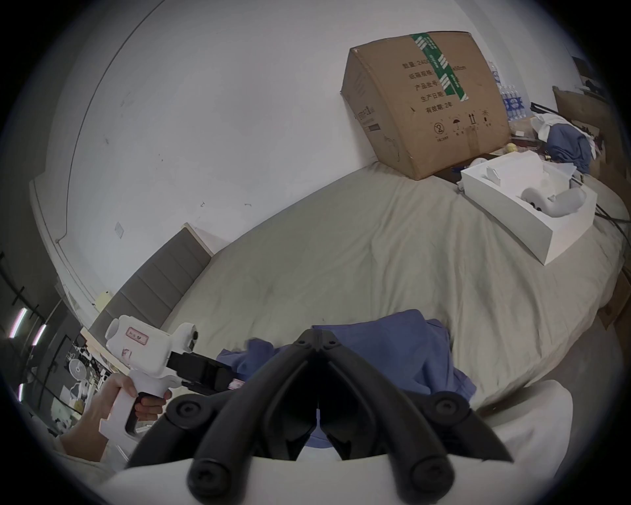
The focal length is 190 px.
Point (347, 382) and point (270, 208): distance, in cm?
They're about 132.8cm apart.
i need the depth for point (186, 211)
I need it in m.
I'd say 1.321m.
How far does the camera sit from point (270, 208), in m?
Close to 1.292m.
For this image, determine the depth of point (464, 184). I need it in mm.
About 334mm from the camera.
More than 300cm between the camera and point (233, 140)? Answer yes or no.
no
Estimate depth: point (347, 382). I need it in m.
Point (347, 382) sits about 0.061m away.
